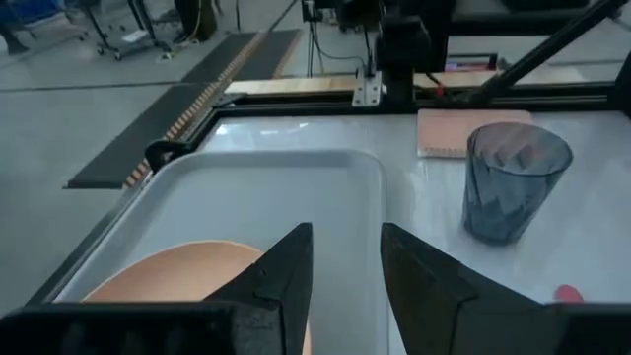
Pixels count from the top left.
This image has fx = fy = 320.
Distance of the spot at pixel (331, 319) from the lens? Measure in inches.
It's 13.3 in away.
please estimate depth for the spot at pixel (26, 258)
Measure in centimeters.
I'd estimate 156.1 cm.
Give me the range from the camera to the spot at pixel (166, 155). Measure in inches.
It's roughly 23.3 in from the lens.
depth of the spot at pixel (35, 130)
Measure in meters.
Depth: 2.587 m.
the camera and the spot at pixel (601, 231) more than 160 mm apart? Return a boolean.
true
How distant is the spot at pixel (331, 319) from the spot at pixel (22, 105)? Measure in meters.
Straight line: 4.015 m.
